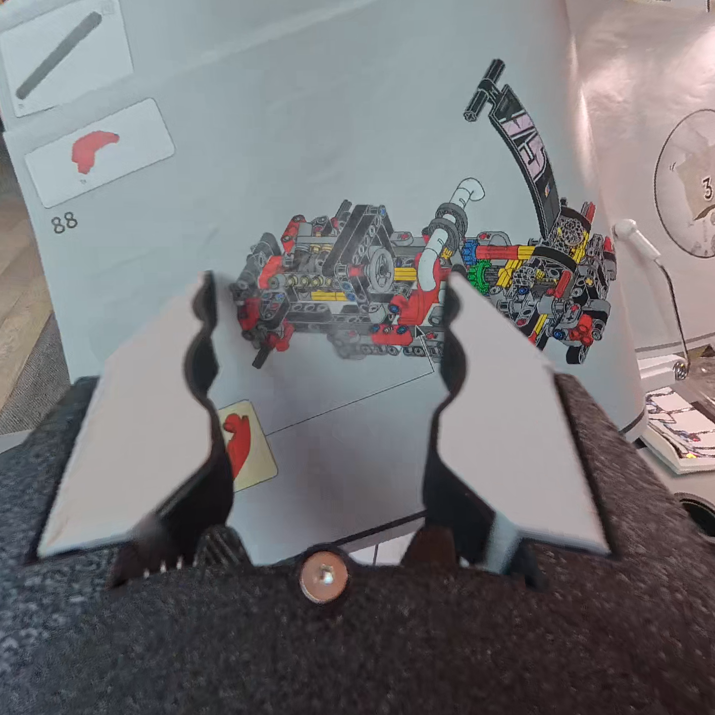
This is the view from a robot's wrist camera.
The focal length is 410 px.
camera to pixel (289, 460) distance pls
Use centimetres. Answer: Pixel (289, 460) sits about 14.6 cm away.
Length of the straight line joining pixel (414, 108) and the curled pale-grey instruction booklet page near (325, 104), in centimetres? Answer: My estimate is 3.4 cm.
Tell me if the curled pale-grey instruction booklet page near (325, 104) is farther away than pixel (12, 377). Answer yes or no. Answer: no
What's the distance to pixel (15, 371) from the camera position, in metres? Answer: 1.421 m or so.
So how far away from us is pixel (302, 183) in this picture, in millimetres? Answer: Its depth is about 139 mm.
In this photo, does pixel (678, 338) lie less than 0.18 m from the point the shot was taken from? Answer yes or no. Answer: no
